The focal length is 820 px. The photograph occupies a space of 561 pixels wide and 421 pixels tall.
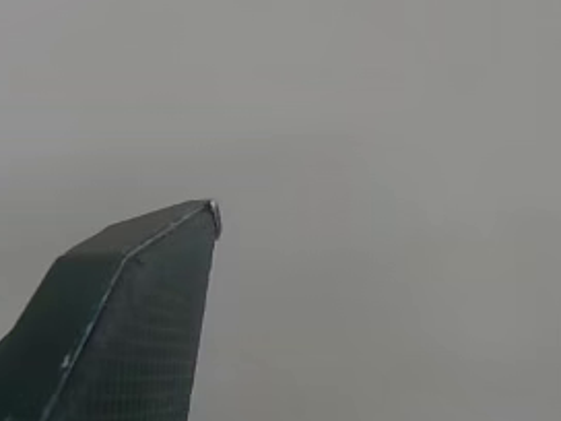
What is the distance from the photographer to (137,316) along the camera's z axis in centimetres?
7.6

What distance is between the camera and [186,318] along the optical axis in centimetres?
9.2

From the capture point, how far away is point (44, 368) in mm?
65

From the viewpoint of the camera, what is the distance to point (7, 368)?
0.218 ft
